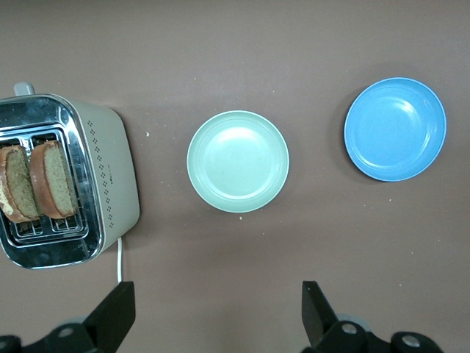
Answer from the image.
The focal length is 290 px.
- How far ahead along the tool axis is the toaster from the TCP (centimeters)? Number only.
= 26.4
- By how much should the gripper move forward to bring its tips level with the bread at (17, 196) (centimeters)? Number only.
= 20.6
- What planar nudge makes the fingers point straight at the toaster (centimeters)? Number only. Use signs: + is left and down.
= (20.7, -10.9)
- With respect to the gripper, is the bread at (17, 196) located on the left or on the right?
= left
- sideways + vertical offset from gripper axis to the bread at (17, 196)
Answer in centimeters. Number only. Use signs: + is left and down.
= (27.7, -2.2)
